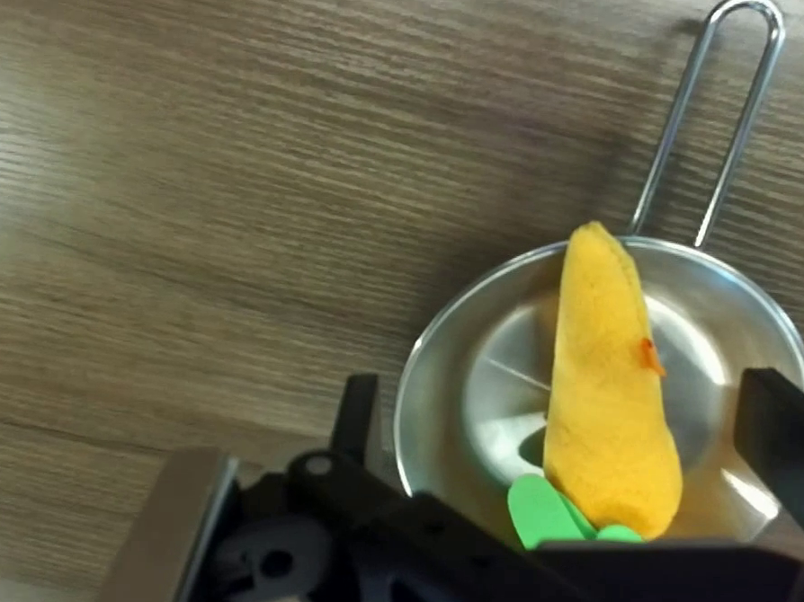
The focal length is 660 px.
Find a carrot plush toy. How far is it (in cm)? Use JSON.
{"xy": [608, 390], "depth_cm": 20.2}
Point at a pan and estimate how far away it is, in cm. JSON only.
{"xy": [447, 376], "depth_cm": 23.4}
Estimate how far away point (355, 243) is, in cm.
24.1
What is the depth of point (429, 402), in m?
0.231
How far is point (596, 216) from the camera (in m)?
0.232
